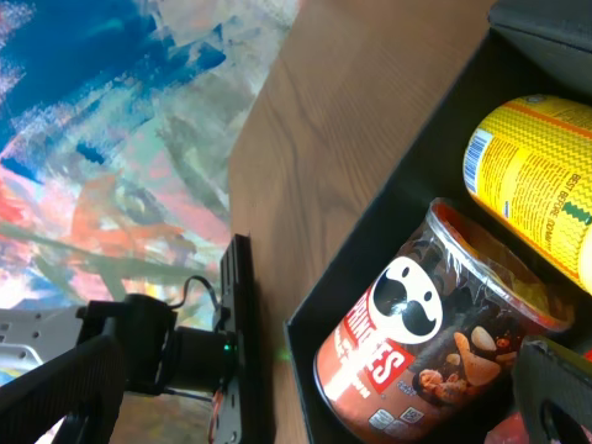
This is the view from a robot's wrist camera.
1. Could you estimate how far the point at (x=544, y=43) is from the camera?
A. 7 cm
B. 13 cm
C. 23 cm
B. 13 cm
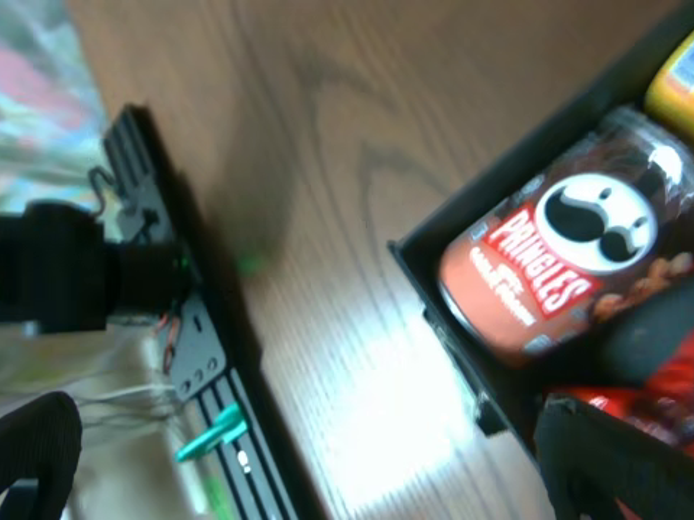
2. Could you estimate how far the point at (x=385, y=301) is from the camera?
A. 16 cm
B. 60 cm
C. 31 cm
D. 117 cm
C. 31 cm
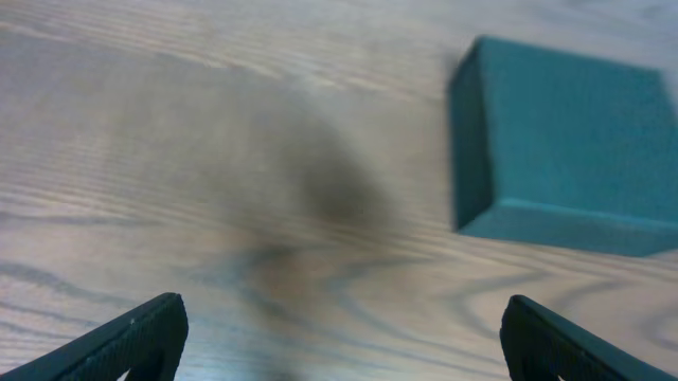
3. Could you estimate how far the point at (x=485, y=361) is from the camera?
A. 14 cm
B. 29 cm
B. 29 cm
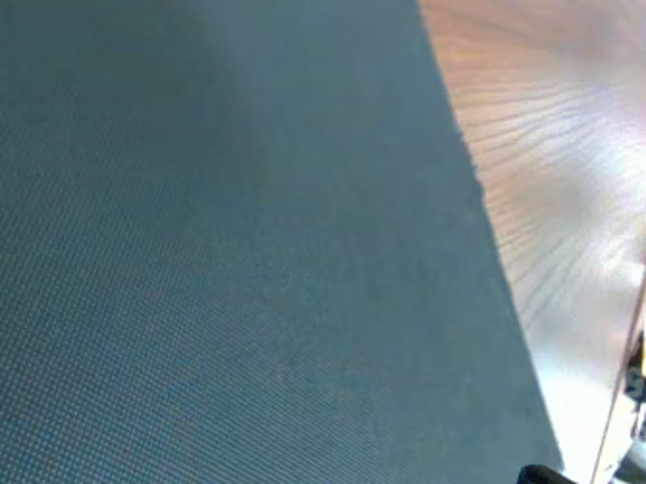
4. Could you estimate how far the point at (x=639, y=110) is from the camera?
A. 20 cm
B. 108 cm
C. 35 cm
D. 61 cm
D. 61 cm
